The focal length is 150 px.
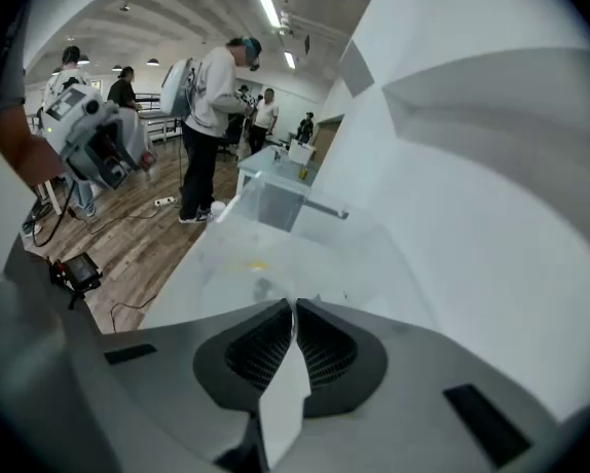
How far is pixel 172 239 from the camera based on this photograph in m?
1.260

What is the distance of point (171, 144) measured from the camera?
267.1cm

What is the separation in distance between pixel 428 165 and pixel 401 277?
33.4 centimetres

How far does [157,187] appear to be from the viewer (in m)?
1.629

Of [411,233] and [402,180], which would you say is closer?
[411,233]

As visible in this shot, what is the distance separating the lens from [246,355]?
66mm

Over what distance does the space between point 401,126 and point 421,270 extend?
1.854 ft

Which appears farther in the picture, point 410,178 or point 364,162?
point 364,162

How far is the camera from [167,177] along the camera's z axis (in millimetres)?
1845

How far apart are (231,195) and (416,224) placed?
2173 mm

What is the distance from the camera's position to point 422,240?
1.073ft

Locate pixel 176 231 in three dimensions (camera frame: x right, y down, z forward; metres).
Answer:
(-1.182, -0.035, 1.332)

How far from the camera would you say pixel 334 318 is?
0.082 metres

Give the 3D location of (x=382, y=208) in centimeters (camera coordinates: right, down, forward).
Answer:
(32.6, -10.3, 52.8)

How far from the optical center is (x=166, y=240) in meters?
1.225

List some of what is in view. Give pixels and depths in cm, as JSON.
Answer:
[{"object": "basket", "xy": [271, 204], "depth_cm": 47.0}]

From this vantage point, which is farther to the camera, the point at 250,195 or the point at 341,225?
the point at 341,225

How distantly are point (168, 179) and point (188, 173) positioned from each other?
3.700ft
